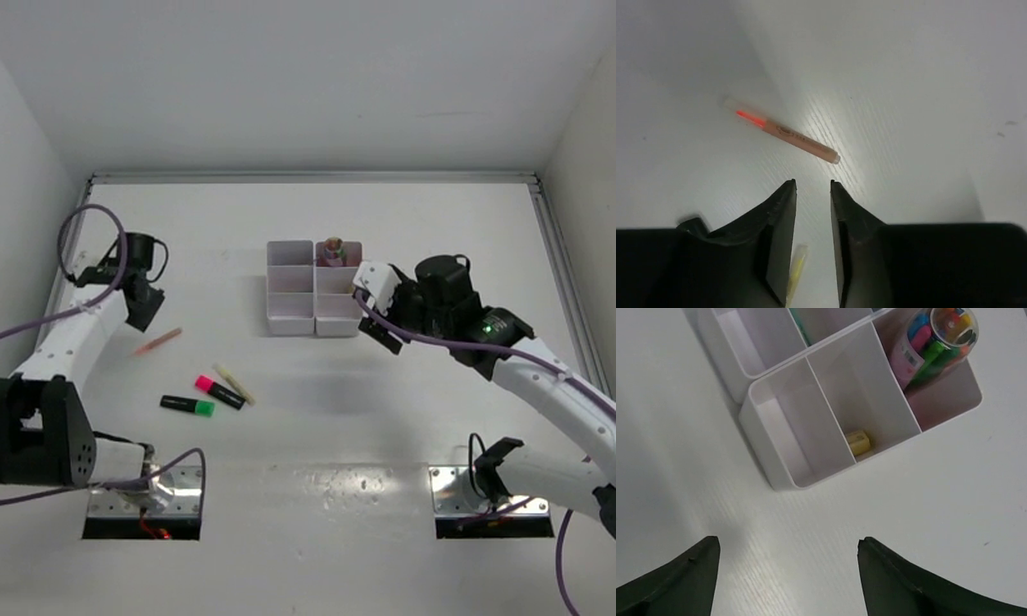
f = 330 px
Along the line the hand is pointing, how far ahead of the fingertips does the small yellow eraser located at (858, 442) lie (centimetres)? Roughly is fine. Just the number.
15
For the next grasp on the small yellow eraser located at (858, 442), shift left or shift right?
right
